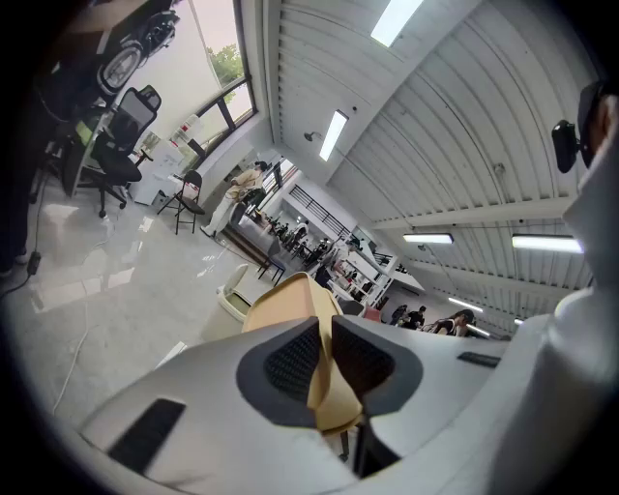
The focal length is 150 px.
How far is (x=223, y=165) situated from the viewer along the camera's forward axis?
2484 millimetres

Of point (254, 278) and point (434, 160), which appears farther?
point (254, 278)

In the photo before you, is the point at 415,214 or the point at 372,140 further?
the point at 415,214

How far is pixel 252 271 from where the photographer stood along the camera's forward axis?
105.79 inches

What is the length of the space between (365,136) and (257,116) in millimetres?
2414

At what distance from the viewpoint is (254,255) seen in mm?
3315

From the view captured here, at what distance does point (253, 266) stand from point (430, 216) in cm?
372.0

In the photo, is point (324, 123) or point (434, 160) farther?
point (324, 123)

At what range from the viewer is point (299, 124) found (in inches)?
106.00

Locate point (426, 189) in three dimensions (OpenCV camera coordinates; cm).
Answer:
(188.3, -97.6, 207.1)

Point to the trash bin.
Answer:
(234, 291)

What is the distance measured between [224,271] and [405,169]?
3.28m

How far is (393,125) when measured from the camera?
150.3 cm

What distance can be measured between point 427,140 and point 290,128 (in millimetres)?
3042

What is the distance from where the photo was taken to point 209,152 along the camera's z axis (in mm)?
2363

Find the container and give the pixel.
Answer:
(287,305)

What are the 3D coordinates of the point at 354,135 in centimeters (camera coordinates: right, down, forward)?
(64.2, -184.5, 207.1)

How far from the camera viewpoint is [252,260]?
320.3 centimetres

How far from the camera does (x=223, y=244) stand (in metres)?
2.70
